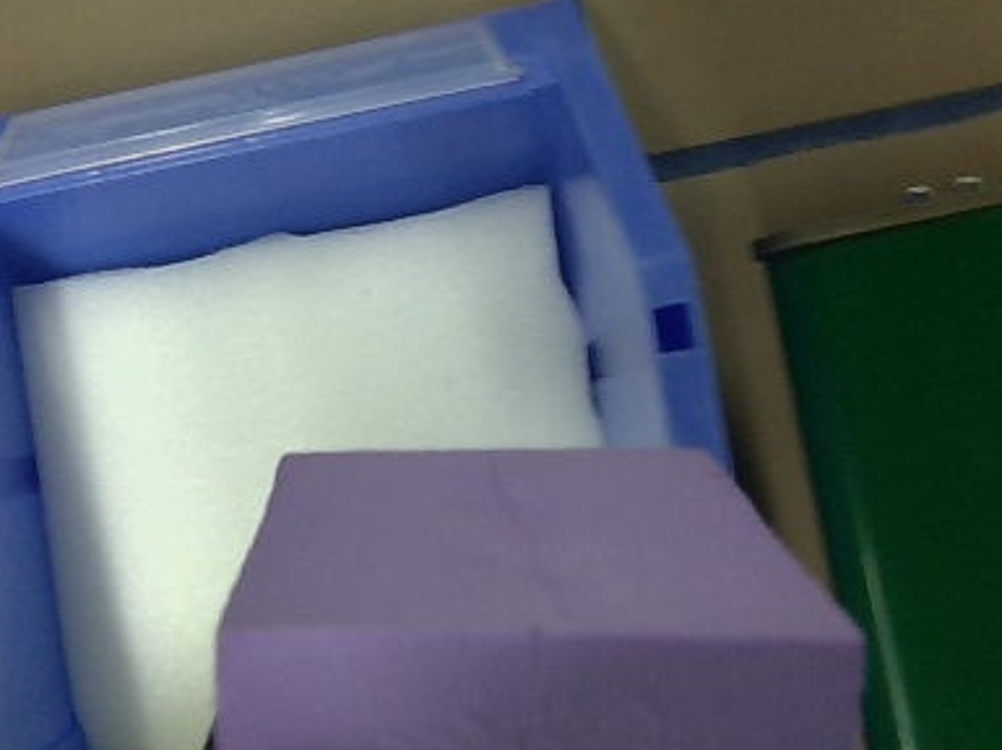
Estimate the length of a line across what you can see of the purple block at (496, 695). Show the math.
True span ≈ 5.9 cm
Edge pixels: (219, 695), (857, 695)
Span in pixels = 857 − 219 = 638 px
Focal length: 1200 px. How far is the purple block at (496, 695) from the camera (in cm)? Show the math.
Depth = focal length × true span / span in pixels = 1200 × 5.9 / 638 = 11.1 cm
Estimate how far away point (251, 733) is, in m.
0.115
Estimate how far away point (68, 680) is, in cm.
36.8
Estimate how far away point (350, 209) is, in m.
0.367
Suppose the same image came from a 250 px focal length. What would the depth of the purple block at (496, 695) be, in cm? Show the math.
Depth = focal length × true span / span in pixels = 250 × 5.9 / 638 = 2.3 cm
